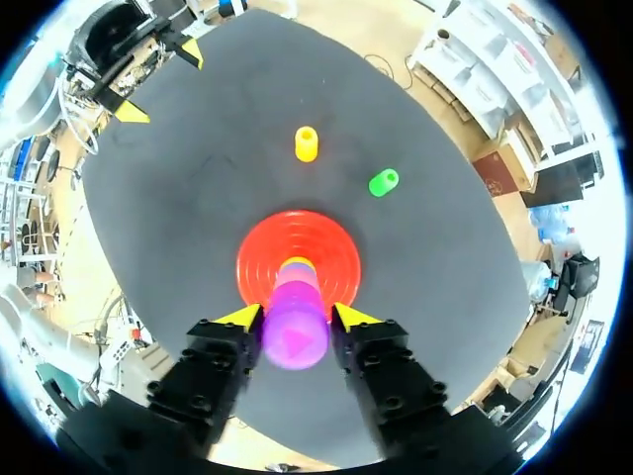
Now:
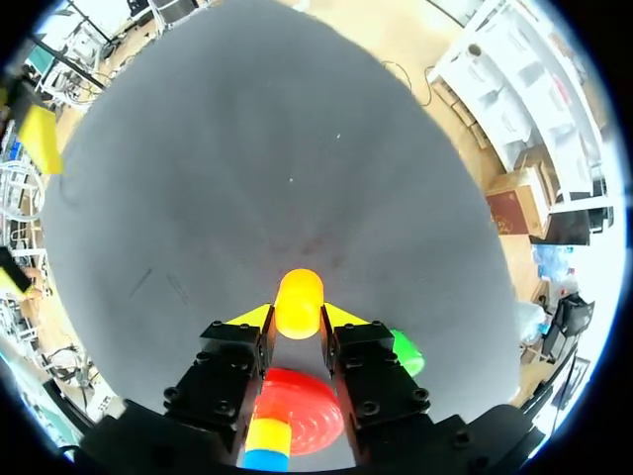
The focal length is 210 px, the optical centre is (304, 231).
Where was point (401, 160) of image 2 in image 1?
[361, 90]
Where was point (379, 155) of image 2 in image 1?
[348, 88]
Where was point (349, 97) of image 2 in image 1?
[329, 64]
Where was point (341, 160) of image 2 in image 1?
[328, 91]
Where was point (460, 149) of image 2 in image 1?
[443, 124]
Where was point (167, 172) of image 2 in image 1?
[227, 104]
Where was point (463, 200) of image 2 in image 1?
[407, 108]
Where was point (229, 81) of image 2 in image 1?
[261, 61]
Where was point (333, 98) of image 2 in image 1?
[321, 65]
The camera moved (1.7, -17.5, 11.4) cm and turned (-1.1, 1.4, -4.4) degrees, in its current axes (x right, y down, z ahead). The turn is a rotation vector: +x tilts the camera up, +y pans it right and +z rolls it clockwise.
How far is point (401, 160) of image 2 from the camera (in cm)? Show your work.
In image 1: (361, 90)
Lens distortion: too large to triangulate
Depth ≈ 17.7 cm
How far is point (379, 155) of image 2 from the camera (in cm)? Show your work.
In image 1: (348, 88)
Lens distortion: too large to triangulate
Depth ≈ 17.7 cm
